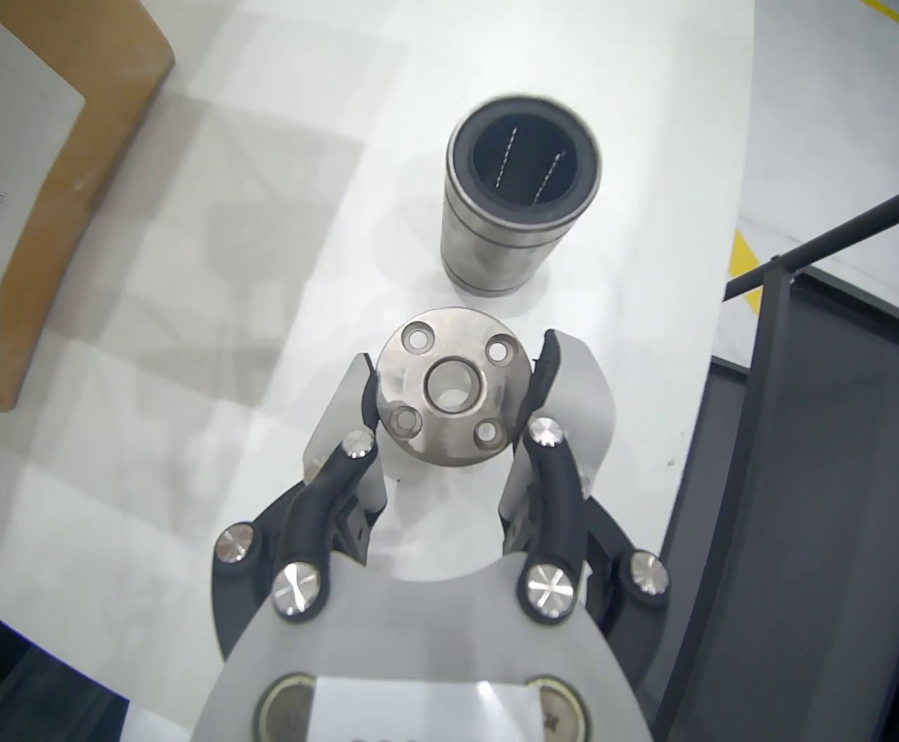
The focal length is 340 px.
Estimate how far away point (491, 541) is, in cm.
16.0
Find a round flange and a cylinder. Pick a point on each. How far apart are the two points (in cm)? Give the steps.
Round flange: at (475, 362), depth ≈ 11.5 cm
Cylinder: at (522, 161), depth ≈ 12.4 cm
Gap across the image ≈ 7.8 cm
Depth gap = 12.4 − 11.5 = 0.9 cm
Straight-line distance = √(gap across the image² + depth gap²) = √(7.8² + 0.9²) = 7.9 cm
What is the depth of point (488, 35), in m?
0.19
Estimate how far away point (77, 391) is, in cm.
16.9
